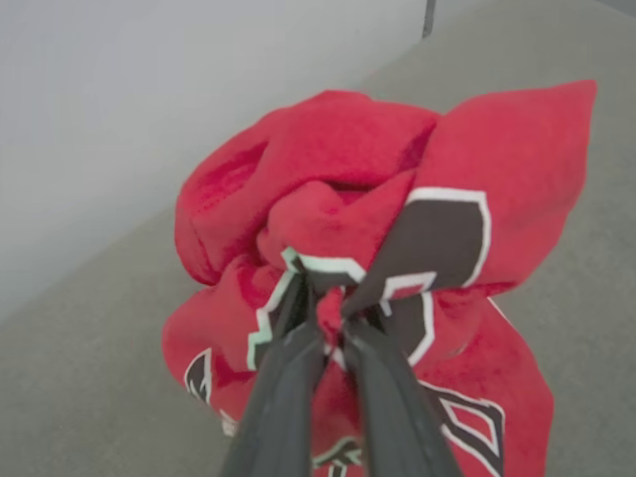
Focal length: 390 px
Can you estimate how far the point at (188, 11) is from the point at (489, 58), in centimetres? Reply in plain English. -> The estimated distance from the point at (188, 11) to the point at (489, 58) is 37.6 cm.
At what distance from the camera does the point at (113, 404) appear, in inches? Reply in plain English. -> The point at (113, 404) lies at roughly 12.5 in from the camera.
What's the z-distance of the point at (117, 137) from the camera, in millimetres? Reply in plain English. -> From the lens, the point at (117, 137) is about 449 mm away.
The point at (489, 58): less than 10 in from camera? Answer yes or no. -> no
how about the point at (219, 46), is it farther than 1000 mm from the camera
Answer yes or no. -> no
